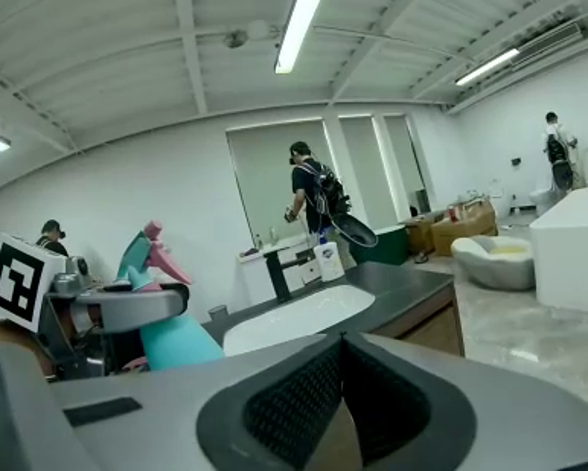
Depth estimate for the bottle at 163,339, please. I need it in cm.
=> 21.2
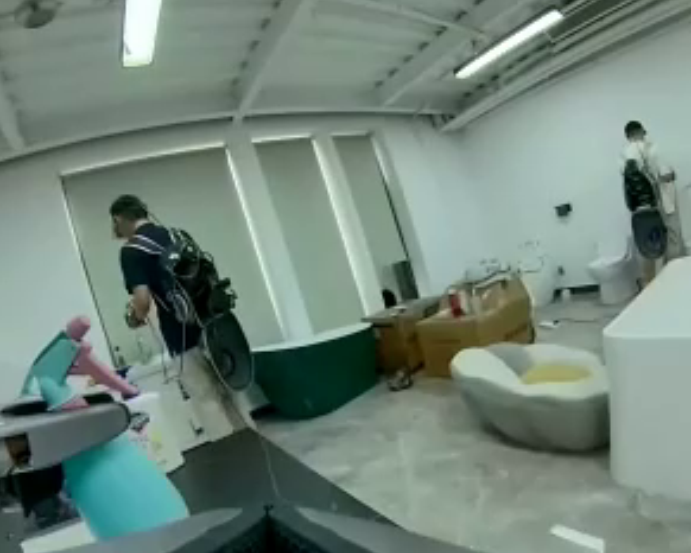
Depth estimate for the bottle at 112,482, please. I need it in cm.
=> 20.7
